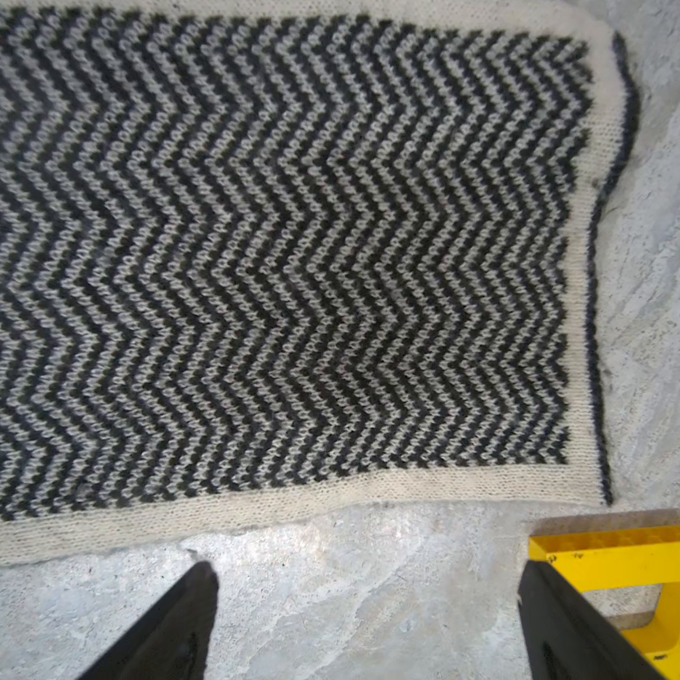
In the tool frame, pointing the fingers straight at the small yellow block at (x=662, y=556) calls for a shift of 15 cm to the right and 8 cm down.
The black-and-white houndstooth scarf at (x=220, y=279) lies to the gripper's left.
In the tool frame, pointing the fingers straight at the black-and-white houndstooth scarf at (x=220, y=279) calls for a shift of 7 cm to the left and 4 cm up.
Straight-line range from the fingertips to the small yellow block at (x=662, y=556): 18 cm.
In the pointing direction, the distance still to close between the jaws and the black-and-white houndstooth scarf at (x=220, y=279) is 10 cm.
